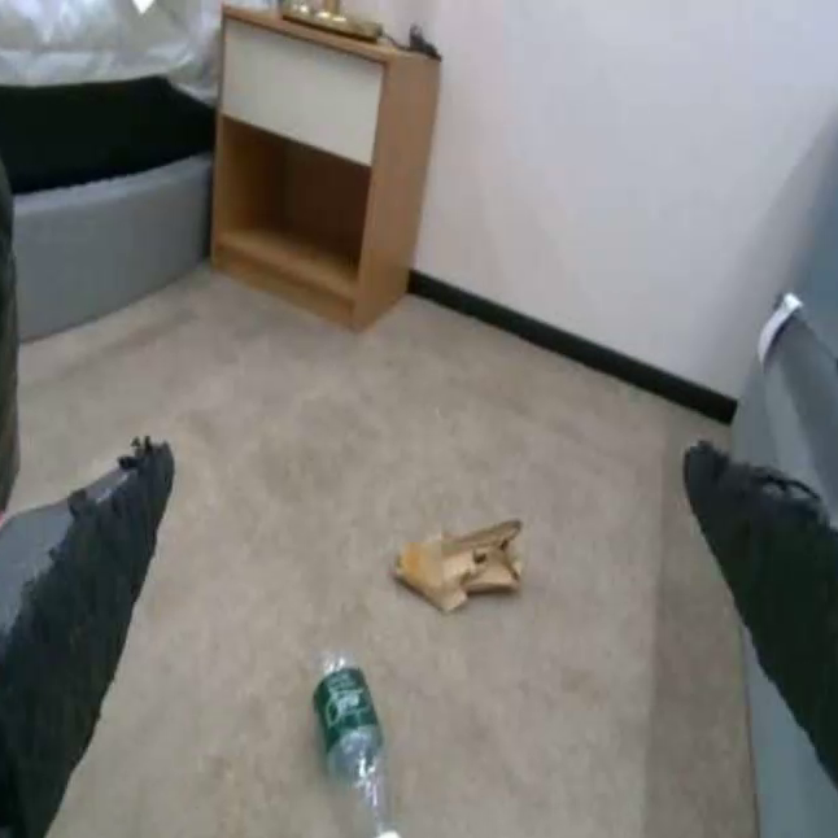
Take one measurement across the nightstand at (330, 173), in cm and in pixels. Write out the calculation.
Real size ≈ 48.8 cm
Opposite edges: (216, 157), (422, 186)
Size in the image = √((422 - 216)² + (186 - 157)²) = 208 px
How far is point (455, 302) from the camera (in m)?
1.644
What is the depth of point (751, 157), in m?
1.305
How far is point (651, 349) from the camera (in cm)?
149.4
